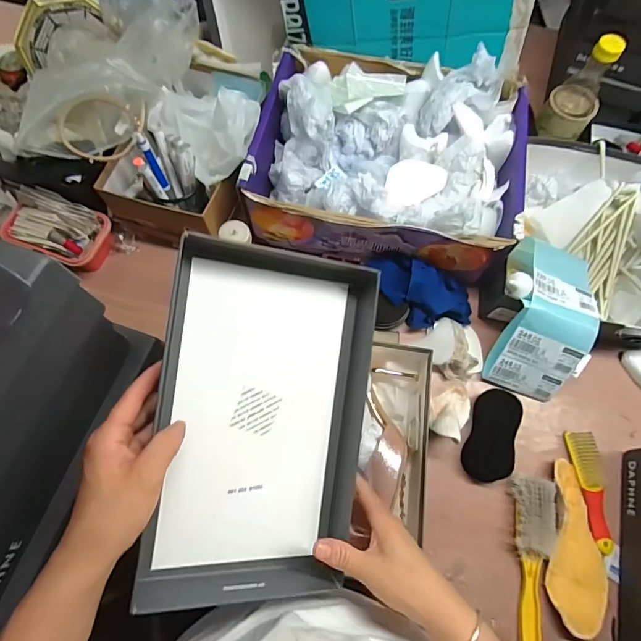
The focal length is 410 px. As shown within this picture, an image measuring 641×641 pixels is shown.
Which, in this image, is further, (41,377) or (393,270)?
(393,270)

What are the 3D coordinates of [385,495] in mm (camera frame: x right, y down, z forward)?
(81, 219, 506)

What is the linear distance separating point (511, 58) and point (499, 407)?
0.53 meters

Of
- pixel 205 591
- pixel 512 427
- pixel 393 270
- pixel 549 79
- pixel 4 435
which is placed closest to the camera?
pixel 4 435

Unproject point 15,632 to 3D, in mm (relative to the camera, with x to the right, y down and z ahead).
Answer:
(-196, 201, 261)

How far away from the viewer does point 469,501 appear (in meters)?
0.57

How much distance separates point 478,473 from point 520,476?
0.180 feet

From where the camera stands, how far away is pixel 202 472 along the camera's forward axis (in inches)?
14.42

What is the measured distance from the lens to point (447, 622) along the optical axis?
1.111 ft

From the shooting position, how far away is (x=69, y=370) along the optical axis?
353 mm

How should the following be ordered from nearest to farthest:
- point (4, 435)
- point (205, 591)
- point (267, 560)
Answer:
point (4, 435) → point (205, 591) → point (267, 560)

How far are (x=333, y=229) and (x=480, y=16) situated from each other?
37.5 cm

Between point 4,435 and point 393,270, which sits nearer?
point 4,435

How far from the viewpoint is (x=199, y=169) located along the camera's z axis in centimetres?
62.4

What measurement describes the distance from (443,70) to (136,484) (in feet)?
2.31

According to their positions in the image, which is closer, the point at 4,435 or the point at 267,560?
the point at 4,435

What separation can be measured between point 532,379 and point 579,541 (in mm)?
221

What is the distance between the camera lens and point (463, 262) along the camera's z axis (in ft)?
2.04

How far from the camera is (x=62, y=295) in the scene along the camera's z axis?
1.015 feet

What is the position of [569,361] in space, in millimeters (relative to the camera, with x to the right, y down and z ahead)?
(352, 58, 574)

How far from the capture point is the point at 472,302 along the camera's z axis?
68.7 cm

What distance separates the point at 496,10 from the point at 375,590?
74.5 centimetres

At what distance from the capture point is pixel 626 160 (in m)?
0.69
